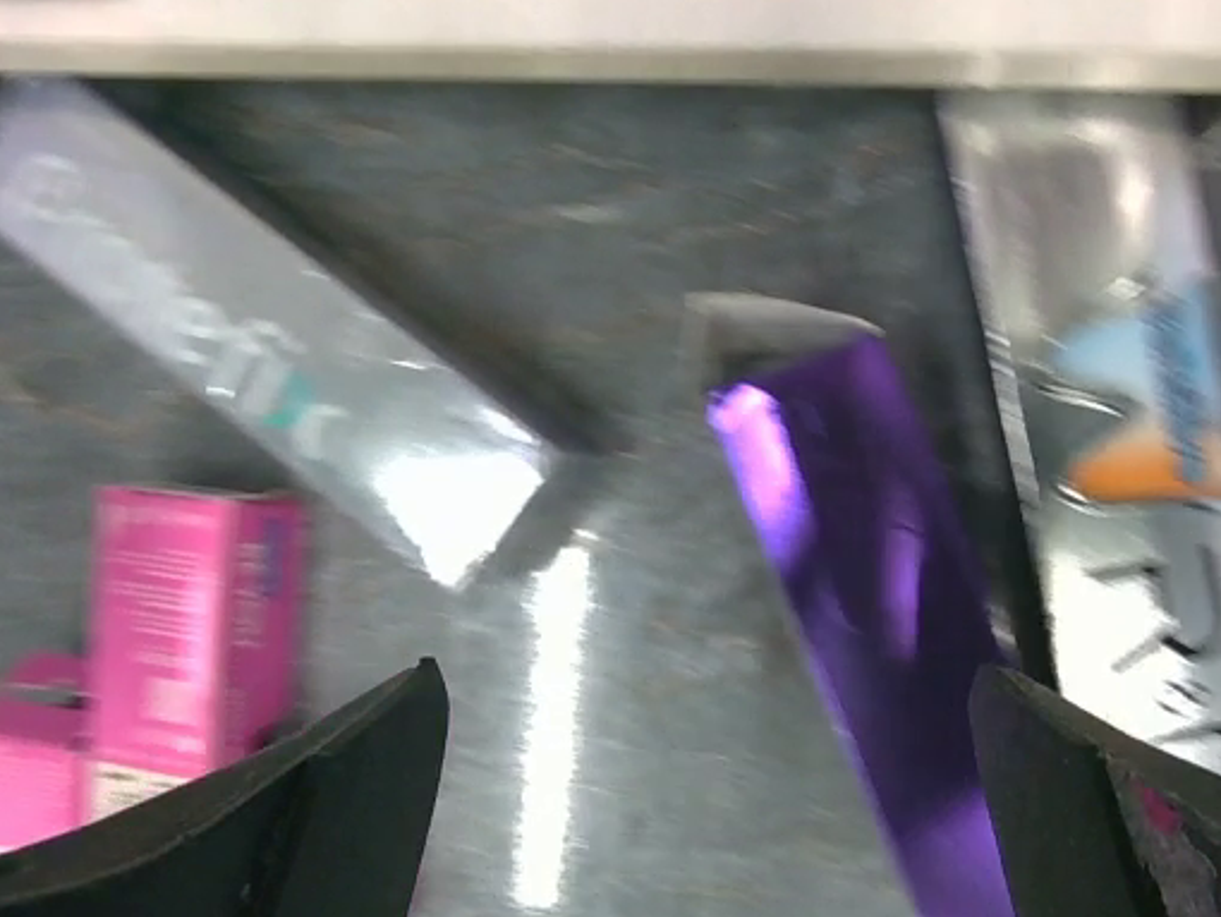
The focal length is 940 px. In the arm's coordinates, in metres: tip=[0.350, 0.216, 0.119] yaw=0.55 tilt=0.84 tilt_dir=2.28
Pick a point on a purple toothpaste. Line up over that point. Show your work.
Purple toothpaste: at (879, 633)
Where the gripper would land: (778, 623)
Error right in the image ~ 0.026 m
Error up in the image ~ 0.003 m
Image right, in the arm's axes = (cos(yaw), sin(yaw)) = (cos(0.55), sin(0.55)) = (0.853, 0.523)
Image up, in the arm's axes = (-sin(yaw), cos(yaw)) = (-0.523, 0.853)
Move = error right * image right + error up * image up = 0.026 * (0.853, 0.523) + 0.003 * (-0.523, 0.853) = (0.021, 0.016) m
New position = tip + move = (0.350, 0.216) + (0.021, 0.016) = (0.371, 0.232) m
Distance to move = sqrt(0.021**2 + 0.016**2) = 0.026 m
Lined up to begin with (within 0.02 m)? 0.026 >= 0.02, so no
